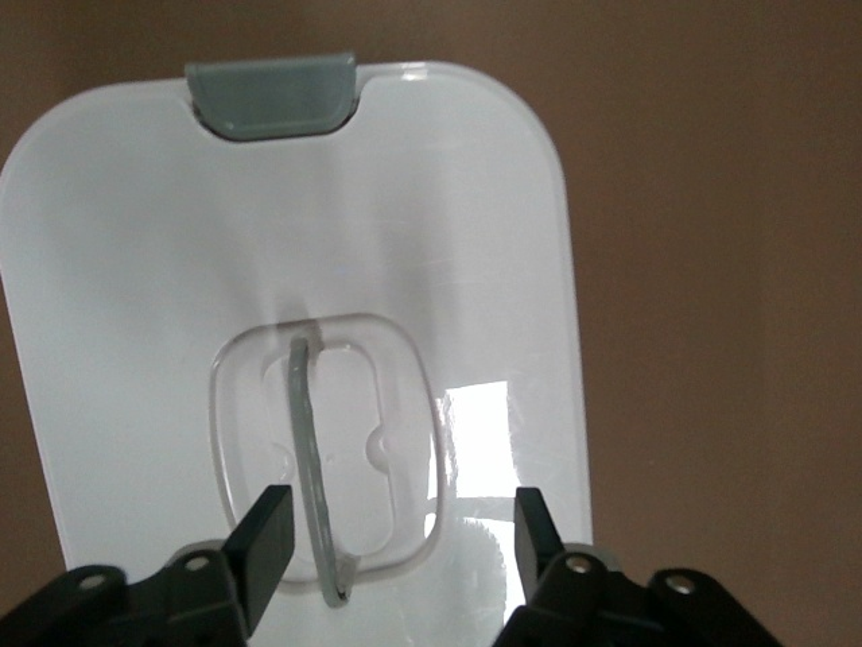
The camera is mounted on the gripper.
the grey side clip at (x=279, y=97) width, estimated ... 0.03 metres
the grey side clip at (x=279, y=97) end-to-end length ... 0.06 metres
